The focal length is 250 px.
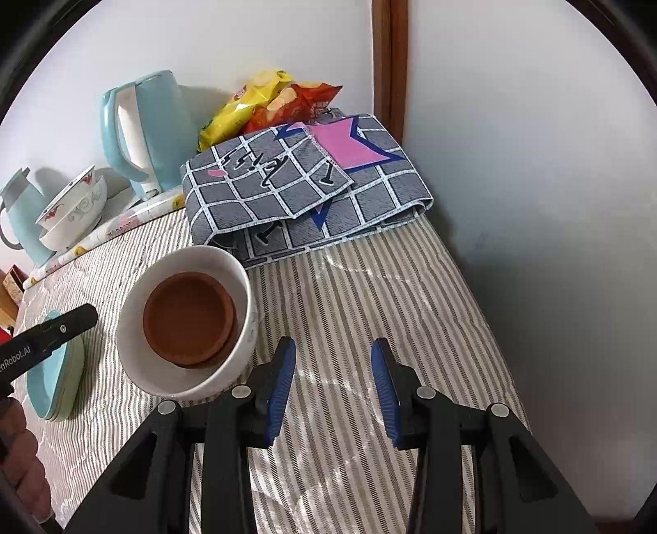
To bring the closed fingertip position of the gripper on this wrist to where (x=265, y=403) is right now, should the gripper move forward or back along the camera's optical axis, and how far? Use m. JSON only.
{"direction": "back", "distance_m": 0.056}

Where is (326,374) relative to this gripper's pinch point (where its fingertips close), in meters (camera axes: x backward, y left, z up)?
(-0.055, 0.007, -0.035)

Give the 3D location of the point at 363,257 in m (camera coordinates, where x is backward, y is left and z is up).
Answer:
(-0.245, -0.029, 0.022)

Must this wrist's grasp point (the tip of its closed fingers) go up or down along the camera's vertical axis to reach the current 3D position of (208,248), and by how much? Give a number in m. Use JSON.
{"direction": "up", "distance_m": 0.062}

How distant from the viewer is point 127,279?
0.811ft

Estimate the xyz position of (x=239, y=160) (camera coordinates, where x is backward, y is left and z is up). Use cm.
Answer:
(-26.5, 11.4, 14.4)

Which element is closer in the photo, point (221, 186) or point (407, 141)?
point (221, 186)

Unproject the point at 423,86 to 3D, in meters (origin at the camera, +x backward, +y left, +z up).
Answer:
(-0.325, -0.157, 0.337)

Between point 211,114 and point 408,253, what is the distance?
44.3cm

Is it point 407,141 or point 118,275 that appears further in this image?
point 407,141

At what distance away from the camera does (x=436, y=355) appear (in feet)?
0.616

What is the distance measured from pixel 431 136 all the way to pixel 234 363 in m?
0.451

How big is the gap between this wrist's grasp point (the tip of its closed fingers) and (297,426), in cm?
8.2

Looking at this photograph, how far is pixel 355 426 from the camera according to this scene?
0.160 m

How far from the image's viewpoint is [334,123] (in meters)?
0.283

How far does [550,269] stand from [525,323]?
0.093 m

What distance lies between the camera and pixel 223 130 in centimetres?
31.7

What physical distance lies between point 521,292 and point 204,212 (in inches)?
15.33

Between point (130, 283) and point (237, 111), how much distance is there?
0.289 m

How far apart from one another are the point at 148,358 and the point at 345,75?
21.55 inches

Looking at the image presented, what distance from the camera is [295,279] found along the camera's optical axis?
23.3 cm

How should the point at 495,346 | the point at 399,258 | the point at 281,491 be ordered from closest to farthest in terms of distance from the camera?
the point at 281,491, the point at 495,346, the point at 399,258

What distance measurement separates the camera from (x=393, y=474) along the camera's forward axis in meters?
0.137

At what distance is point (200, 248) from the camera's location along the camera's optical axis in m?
0.184

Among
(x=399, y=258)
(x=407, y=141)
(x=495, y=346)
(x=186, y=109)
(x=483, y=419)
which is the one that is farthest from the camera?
(x=407, y=141)

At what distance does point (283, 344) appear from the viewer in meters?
0.109

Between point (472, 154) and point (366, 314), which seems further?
point (472, 154)
